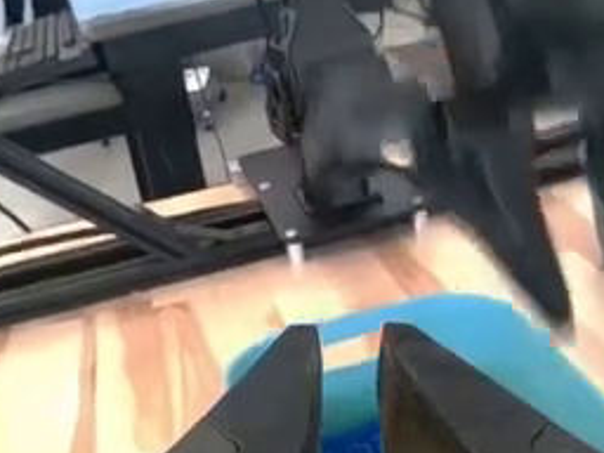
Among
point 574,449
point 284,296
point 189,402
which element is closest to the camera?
point 574,449

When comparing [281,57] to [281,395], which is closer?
[281,395]

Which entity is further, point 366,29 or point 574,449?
point 366,29

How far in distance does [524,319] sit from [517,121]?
0.118 metres

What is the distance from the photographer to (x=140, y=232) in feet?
1.976

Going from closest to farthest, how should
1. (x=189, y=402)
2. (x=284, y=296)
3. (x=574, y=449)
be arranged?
(x=574, y=449), (x=189, y=402), (x=284, y=296)

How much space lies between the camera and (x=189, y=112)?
1.006 metres

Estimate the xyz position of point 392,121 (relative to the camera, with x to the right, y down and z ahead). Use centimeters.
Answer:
(3.2, -3.7, 27.0)

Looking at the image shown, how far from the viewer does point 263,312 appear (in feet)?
1.830

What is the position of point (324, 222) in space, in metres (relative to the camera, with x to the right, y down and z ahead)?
(0.018, -0.003, 0.628)

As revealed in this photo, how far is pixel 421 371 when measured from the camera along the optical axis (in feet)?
0.292

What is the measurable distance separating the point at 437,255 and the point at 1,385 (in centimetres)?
33.0

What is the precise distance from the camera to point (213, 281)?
610 mm

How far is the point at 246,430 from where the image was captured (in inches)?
2.86

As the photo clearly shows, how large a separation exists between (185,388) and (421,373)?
0.421 meters

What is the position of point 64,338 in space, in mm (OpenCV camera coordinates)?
(-178, 84, 569)

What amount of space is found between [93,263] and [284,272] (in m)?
0.166

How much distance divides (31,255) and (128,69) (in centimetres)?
37.2

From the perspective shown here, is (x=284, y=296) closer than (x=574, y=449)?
No

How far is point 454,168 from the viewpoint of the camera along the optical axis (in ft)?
0.935

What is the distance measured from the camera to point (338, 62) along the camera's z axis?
1.867ft

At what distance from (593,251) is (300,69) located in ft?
0.815

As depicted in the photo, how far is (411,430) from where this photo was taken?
3.45 inches
